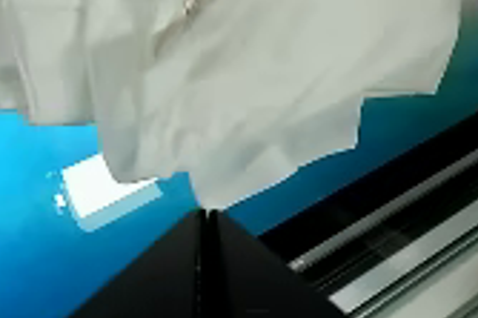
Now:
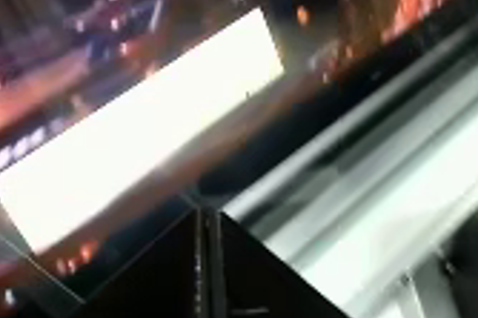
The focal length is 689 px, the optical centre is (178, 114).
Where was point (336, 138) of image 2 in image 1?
[472, 163]
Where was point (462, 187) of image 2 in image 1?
out of view
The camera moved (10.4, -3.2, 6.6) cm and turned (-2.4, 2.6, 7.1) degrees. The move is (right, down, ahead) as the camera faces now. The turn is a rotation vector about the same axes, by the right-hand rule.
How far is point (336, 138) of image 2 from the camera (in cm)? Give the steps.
Match in image 1: (472, 163)
Lens distortion: small
Corrected for the turn = (472, 163) rotated by (2.4, -2.6, -7.1) degrees = (437, 99)
Shift in x = 437 - 336 = 101 px
Pixels from centre = 437 - 178 = 259 px
Depth = (focal length * move right - pixels from centre * move ahead) / shift = (689 * 10.4 - 259 * 6.6) / 101 = (7165.6 - 1709.4) / 101 = 5456.2 / 101 = 54.0 cm
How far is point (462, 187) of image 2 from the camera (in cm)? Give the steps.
Match in image 1: out of view, so can't triangulate
Depth ~ 62.5 cm
